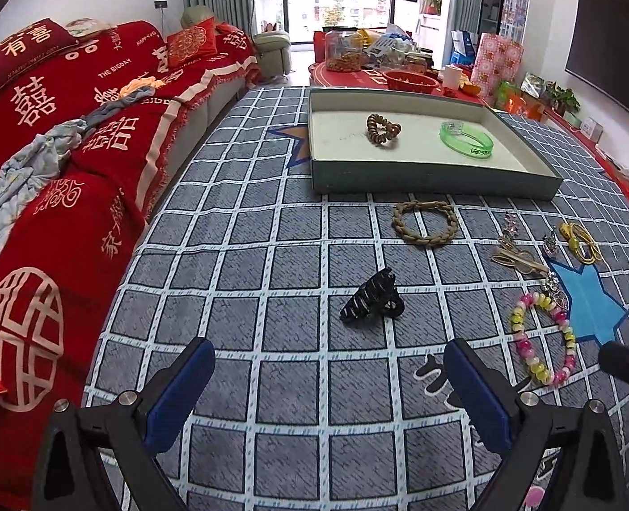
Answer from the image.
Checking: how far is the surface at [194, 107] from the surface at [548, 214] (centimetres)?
123.5 cm
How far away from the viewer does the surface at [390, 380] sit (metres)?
0.137 m
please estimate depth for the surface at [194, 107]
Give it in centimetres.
98.2 cm
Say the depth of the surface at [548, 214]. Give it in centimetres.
22.2 cm
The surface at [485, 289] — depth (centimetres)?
17.0 cm
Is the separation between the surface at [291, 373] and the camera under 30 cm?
yep
